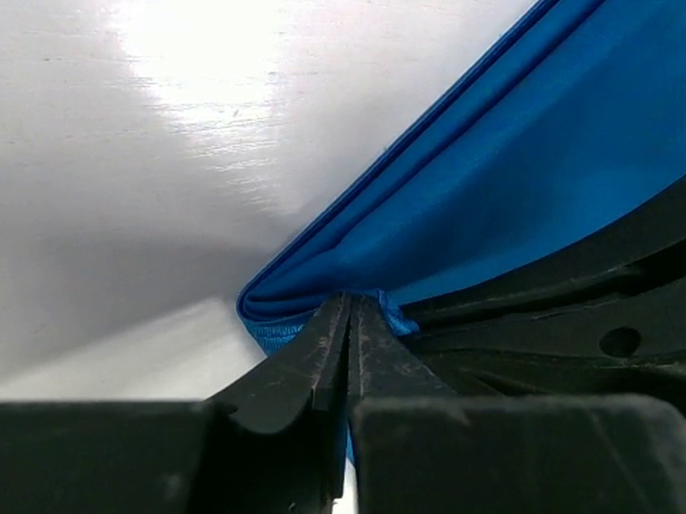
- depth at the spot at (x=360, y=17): 12.5 cm
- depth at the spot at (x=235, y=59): 11.4 cm
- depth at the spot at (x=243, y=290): 15.3 cm
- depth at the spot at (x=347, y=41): 12.7 cm
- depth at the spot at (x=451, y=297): 15.0 cm
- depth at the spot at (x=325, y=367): 9.2 cm
